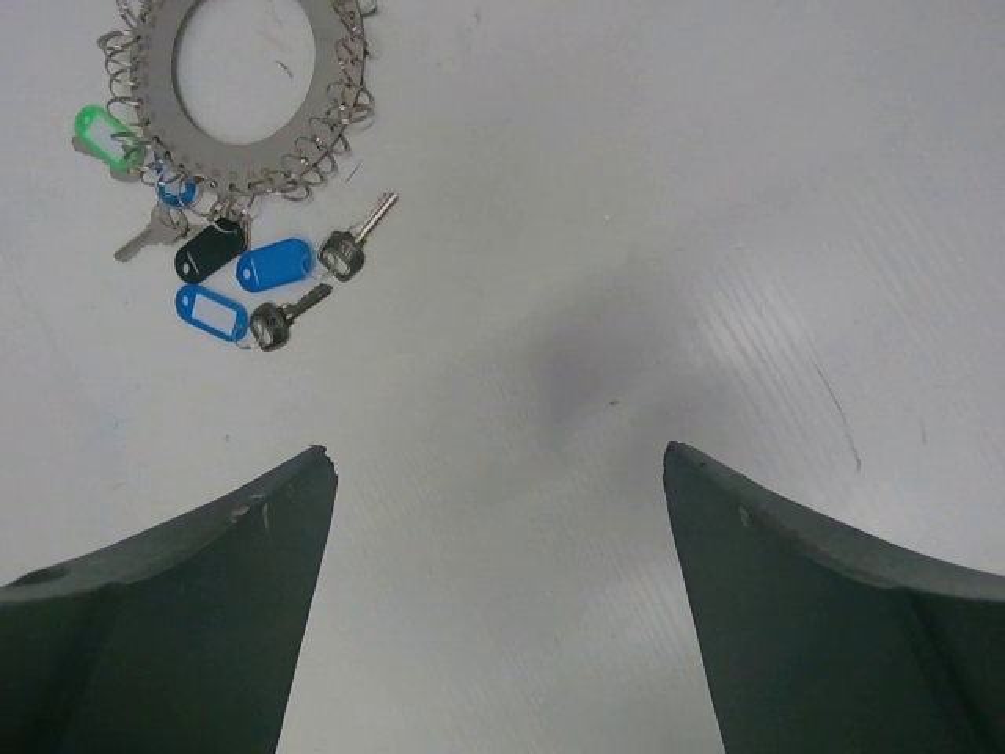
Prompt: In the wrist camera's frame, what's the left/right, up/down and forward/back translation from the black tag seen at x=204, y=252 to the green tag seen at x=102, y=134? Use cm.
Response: left: 6.5, up: 7.0, forward: 1.3

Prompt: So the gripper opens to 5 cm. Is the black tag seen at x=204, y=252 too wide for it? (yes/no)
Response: no

